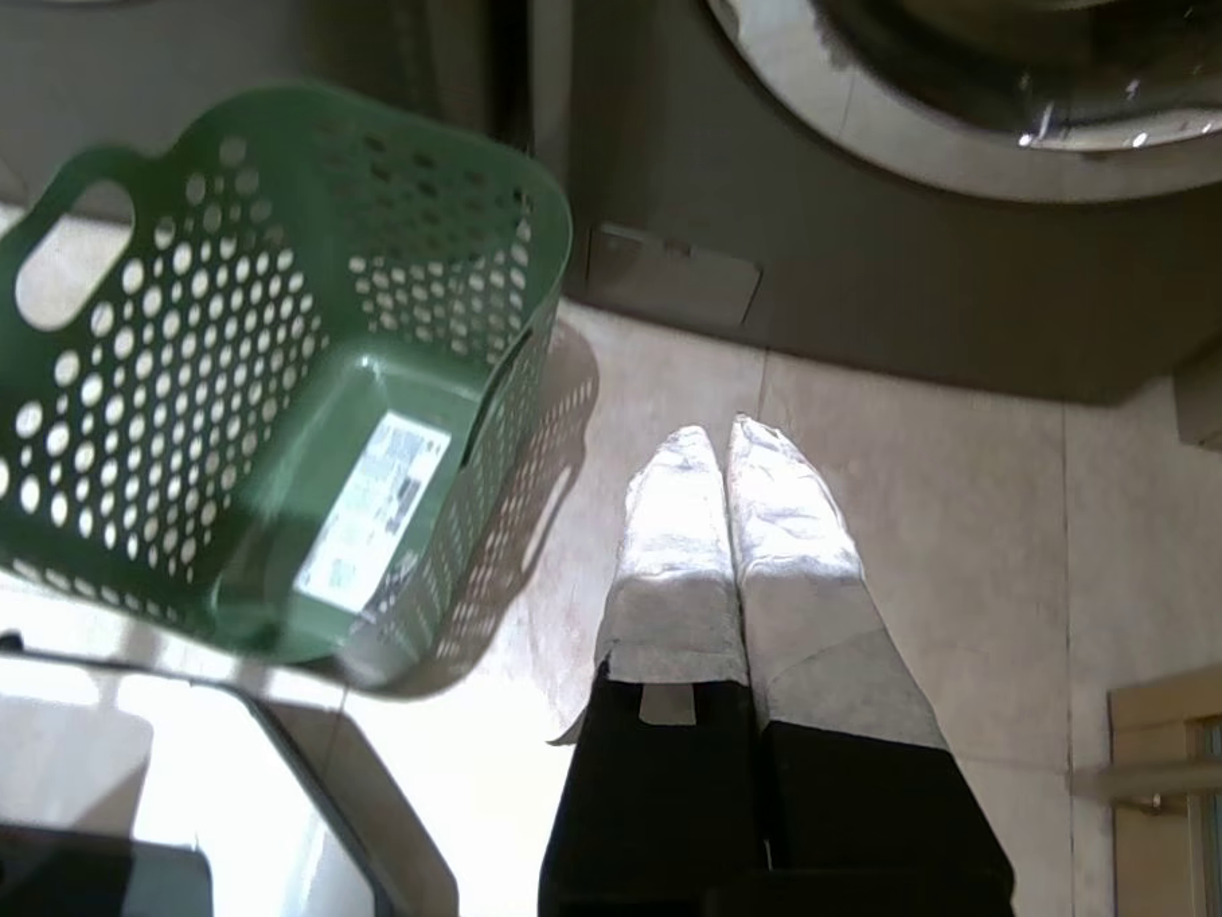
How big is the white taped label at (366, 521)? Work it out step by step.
Real span ≈ 19.3 cm
Opposite edges: (327, 601), (416, 422)
Span in pixels = √((416 − 327)² + (601 − 422)²) = 200 px
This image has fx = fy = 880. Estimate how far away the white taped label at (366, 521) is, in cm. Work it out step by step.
Depth = focal length × real span / span in pixels = 880 × 19.3 / 200 = 84.9 cm
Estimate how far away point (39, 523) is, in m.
0.562
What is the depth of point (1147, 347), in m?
0.824
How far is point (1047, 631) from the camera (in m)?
0.868
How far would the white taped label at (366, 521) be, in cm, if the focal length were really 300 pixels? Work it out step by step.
Depth = focal length × real span / span in pixels = 300 × 19.3 / 200 = 28.9 cm
